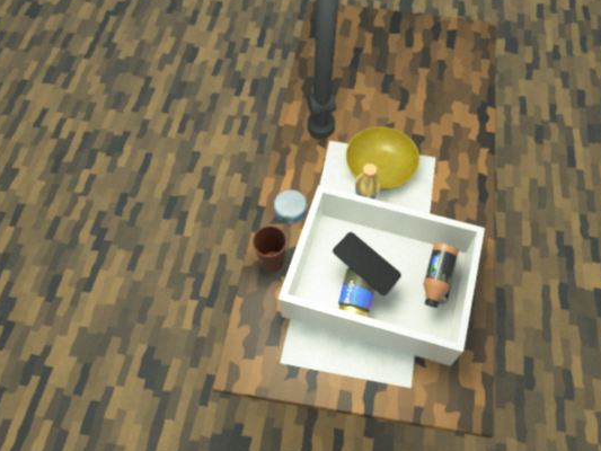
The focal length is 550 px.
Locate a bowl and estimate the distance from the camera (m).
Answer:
(385, 155), 1.490 m

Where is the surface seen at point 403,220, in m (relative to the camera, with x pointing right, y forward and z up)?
(0.247, 1.303, 0.012)

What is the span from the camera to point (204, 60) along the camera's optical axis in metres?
2.689

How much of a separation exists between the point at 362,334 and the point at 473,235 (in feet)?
1.141

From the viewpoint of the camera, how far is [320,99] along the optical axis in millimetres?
1396

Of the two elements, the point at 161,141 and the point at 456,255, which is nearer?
the point at 456,255

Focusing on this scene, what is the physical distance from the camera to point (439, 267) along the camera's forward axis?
1.203 meters

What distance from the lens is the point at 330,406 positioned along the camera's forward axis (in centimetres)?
118.7

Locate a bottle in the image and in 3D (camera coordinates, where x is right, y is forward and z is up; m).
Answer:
(439,273), at (0.307, 1.199, -0.106)

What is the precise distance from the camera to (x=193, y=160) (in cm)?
240.8

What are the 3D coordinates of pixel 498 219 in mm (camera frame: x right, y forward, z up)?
(823, 2234, 26)

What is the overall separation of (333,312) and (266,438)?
35.49 inches

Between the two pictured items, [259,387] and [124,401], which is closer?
[259,387]

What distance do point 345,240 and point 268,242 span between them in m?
0.198

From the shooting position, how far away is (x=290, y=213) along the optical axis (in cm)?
137.5

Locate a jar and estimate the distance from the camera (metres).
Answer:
[355,294], 1.208 metres

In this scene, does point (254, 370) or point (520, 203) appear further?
point (520, 203)

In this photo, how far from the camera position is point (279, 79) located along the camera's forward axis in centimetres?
262.0

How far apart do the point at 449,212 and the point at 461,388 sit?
44.7 cm

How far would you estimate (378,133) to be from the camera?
4.865 ft

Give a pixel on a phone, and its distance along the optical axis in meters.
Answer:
[367,263], 1.224 meters
